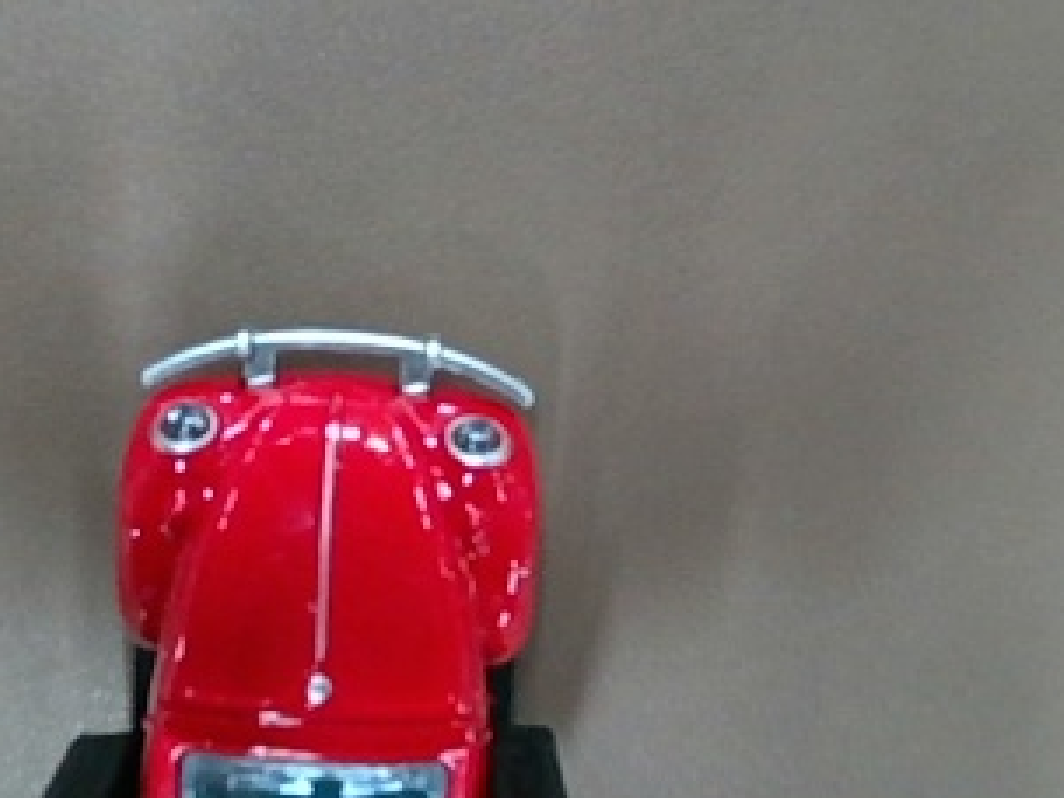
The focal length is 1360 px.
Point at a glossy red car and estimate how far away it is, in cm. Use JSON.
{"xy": [330, 519], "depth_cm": 13.1}
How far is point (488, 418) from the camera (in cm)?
14.1
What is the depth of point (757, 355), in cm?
16.1
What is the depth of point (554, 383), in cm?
16.1
